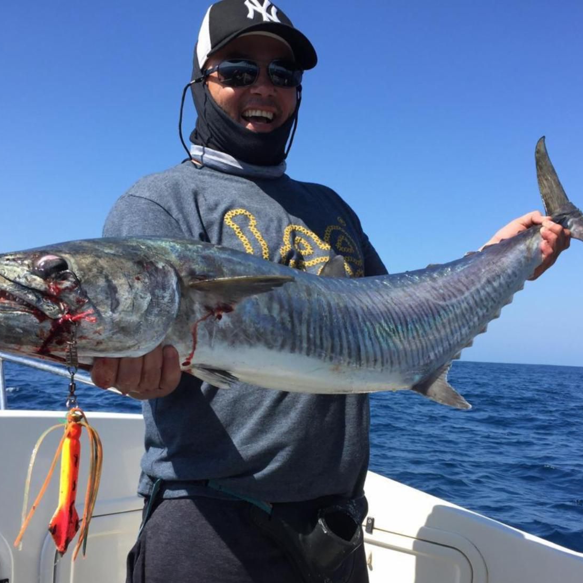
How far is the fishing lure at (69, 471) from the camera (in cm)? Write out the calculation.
Endpoints: (84, 412), (55, 548)
Actual size ~ 14.1 cm
Size in the image = sqrt((84 - 55)**2 + (548 - 412)**2) = 139 px
Focal length ~ 690 px
Distance from the camera = focal length * actual size / size in the image = 690 * 14.1 / 139 = 70.0 cm
